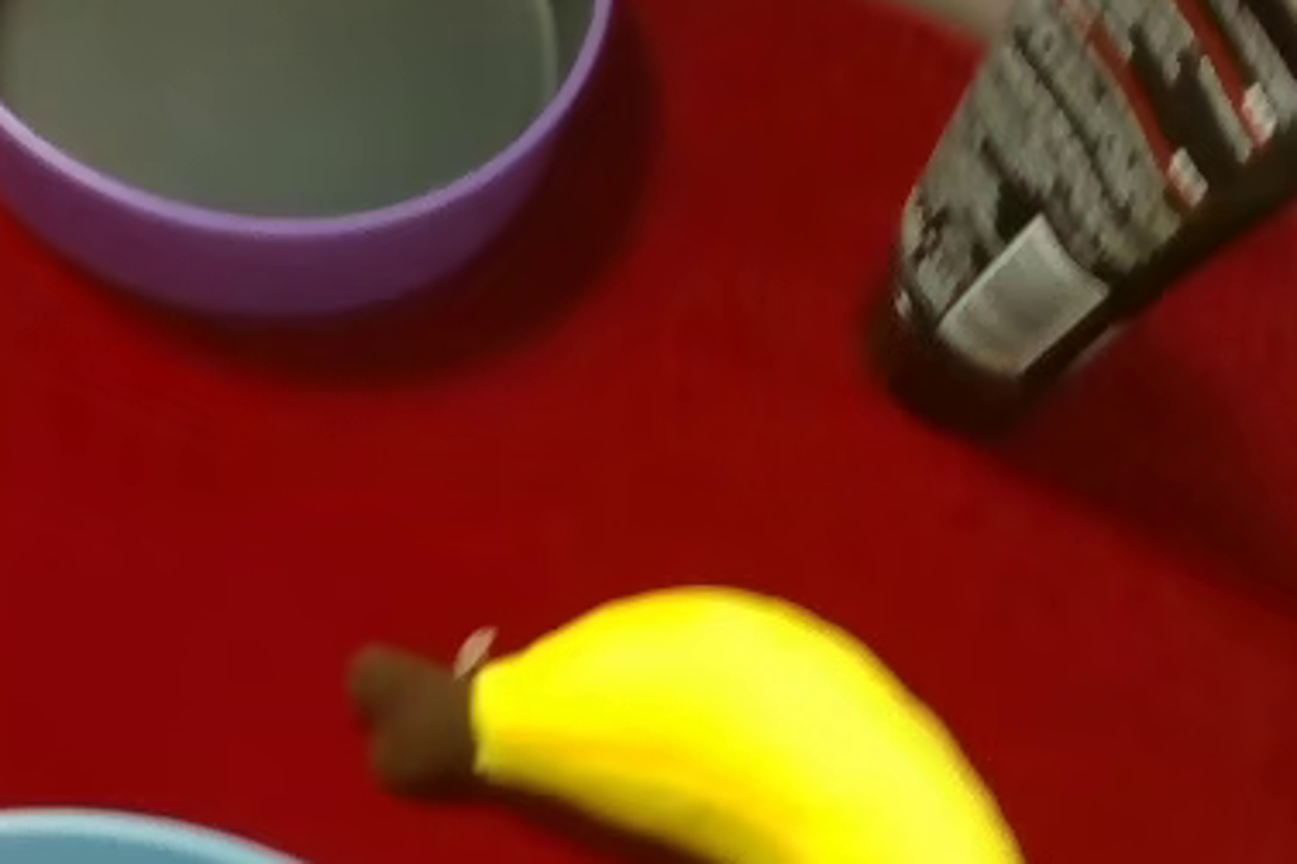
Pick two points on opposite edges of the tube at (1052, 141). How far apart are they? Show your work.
Actual size: about 5.5 cm
Opposite edges: (984, 52), (1165, 287)
Apparent size = sqrt((1165 - 984)^2 + (287 - 52)^2) = 297 px
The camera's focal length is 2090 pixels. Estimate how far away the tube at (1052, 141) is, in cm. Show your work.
Distance from the camera = focal length * actual size / apparent size = 2090 * 5.5 / 297 = 38.7 cm
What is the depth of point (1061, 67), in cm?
38.1
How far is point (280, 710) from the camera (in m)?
0.408
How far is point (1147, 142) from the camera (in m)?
0.370
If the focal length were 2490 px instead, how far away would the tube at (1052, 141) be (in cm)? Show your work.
Distance from the camera = focal length * actual size / apparent size = 2490 * 5.5 / 297 = 46.1 cm
